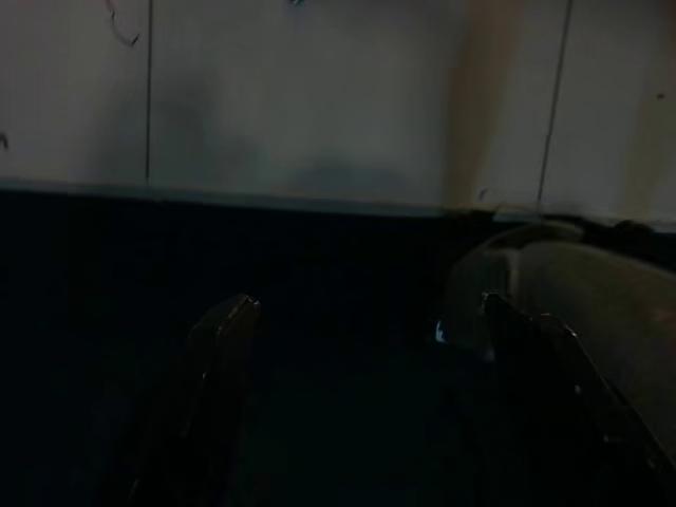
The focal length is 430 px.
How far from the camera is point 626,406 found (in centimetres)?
7.0

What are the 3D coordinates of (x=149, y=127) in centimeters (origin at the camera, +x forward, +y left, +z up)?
(56.6, 25.3, 16.5)

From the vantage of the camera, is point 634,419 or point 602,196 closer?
point 634,419

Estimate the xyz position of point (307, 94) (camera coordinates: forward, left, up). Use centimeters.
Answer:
(56.2, 4.4, 20.6)

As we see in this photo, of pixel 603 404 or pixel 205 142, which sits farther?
pixel 205 142

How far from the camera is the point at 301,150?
567mm

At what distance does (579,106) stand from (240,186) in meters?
0.461

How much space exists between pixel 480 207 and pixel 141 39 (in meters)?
0.493

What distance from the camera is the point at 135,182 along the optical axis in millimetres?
570

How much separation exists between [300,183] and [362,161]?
3.42 inches

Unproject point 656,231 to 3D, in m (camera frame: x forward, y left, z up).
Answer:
(0.569, -0.419, 0.027)

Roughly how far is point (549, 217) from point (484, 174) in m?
0.103

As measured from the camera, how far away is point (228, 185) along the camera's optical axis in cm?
56.7

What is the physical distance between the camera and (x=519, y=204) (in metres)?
0.567

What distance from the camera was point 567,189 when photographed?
1.874 ft

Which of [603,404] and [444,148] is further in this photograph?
[444,148]

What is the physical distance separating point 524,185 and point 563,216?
0.215 ft

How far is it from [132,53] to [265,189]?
24.9 cm

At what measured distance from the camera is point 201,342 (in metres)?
0.081

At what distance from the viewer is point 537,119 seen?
56.8 centimetres

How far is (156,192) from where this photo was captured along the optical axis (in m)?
0.566
